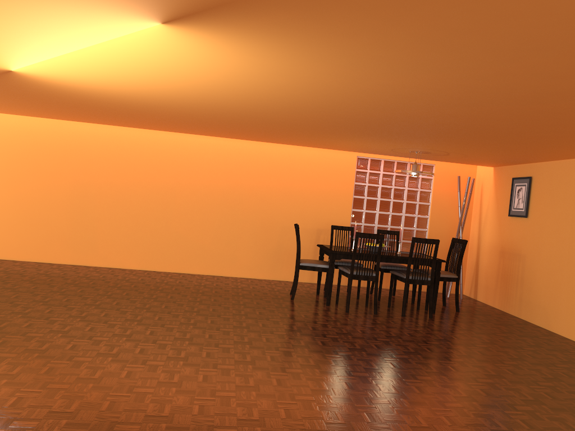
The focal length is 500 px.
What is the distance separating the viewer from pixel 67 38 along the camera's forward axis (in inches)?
93.9

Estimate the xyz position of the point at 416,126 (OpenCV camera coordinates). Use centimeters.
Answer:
(101, -69, 389)

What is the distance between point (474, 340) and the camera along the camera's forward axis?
14.0 feet

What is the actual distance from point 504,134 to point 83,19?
3126mm

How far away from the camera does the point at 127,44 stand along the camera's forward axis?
2.39 meters

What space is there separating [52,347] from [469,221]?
17.8 feet

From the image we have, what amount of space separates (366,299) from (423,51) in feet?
11.9

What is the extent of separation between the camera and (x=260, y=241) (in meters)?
6.43

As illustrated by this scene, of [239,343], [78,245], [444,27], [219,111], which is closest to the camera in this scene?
[444,27]

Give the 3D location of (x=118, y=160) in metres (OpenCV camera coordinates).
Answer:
(-2.09, -0.69, 6.18)

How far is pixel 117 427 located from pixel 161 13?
5.66 feet

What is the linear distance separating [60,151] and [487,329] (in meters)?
5.22

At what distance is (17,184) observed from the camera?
605cm

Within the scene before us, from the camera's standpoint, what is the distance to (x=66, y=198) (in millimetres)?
6120

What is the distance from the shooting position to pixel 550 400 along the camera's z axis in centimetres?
298

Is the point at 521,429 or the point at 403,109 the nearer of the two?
the point at 521,429

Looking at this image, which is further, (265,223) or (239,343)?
(265,223)

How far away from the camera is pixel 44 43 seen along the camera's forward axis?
2.52m

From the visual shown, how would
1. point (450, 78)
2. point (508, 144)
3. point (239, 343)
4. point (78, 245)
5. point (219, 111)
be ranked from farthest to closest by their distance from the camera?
1. point (78, 245)
2. point (508, 144)
3. point (219, 111)
4. point (239, 343)
5. point (450, 78)

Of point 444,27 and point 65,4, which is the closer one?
point 444,27

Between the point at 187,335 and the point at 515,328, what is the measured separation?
3251mm

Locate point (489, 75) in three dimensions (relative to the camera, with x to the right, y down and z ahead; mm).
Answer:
(947, -656, 2331)

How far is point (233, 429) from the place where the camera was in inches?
87.7
